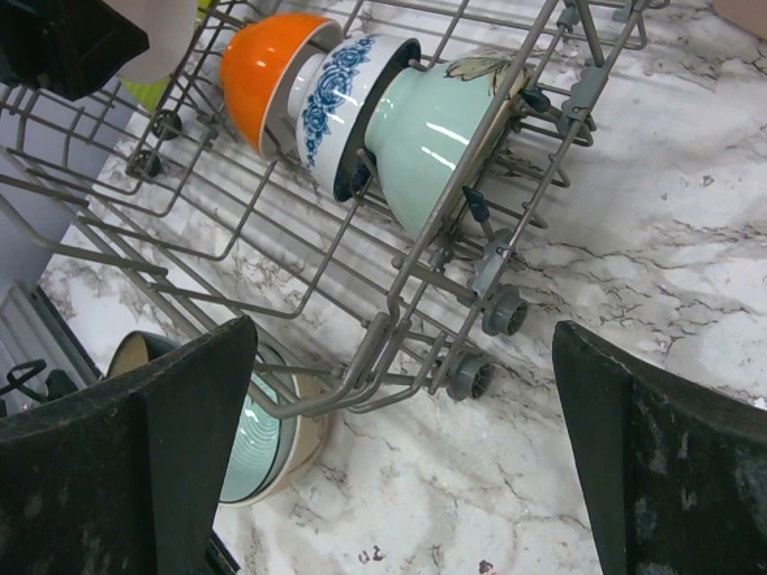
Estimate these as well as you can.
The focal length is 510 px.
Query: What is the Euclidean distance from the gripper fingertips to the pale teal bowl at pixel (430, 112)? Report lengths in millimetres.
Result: 143 millimetres
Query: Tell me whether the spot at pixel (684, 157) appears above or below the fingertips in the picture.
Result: above
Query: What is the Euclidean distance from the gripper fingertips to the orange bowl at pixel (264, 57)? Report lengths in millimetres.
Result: 269 millimetres
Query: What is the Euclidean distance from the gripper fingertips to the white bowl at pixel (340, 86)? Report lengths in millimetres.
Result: 194 millimetres
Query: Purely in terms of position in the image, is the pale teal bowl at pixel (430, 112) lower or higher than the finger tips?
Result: higher
